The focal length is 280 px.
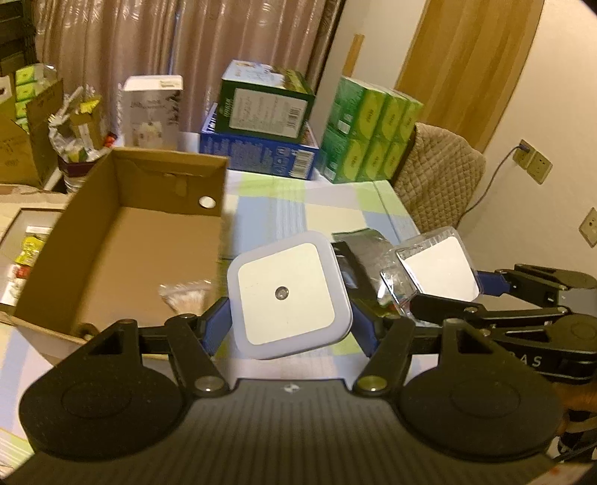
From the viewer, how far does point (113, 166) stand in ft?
1.309

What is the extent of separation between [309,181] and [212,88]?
109.3 centimetres

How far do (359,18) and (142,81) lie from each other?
3.148 feet

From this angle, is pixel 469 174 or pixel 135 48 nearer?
pixel 469 174

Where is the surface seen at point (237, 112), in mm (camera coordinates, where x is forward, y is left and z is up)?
(542, 115, 264)

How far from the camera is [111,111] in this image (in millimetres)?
1302

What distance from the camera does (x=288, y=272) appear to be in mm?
141

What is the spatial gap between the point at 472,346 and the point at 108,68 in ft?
6.060

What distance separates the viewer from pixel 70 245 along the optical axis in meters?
0.284

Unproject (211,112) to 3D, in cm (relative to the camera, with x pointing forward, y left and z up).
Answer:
(64.4, 20.6, 31.9)

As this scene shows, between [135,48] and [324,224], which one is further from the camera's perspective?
[135,48]

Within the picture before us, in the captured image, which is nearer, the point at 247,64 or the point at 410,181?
the point at 247,64

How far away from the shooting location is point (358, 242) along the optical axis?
509mm

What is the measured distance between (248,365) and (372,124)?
58.7 cm

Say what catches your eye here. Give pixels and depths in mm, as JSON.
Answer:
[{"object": "white square night light", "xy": [289, 295], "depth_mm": 136}, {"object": "small bag", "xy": [185, 295], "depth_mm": 361}, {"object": "open cardboard box", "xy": [112, 246], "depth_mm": 394}, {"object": "quilted chair", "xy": [440, 179], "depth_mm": 893}, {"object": "case", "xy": [437, 267], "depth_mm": 185}]

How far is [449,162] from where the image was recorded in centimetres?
85.4

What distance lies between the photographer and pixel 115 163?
0.399 m

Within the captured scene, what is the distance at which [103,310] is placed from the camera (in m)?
0.316
